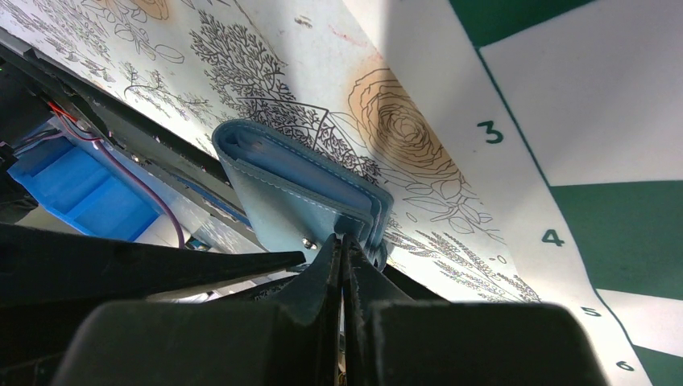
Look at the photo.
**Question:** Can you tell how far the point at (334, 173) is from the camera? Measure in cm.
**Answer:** 13.3

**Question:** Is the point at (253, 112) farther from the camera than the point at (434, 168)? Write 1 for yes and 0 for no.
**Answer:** 1

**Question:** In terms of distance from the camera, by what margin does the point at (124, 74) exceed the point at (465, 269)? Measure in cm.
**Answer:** 5.6

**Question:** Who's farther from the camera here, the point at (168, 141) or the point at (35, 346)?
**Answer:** point at (168, 141)

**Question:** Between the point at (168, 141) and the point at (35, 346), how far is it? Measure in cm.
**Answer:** 19.1

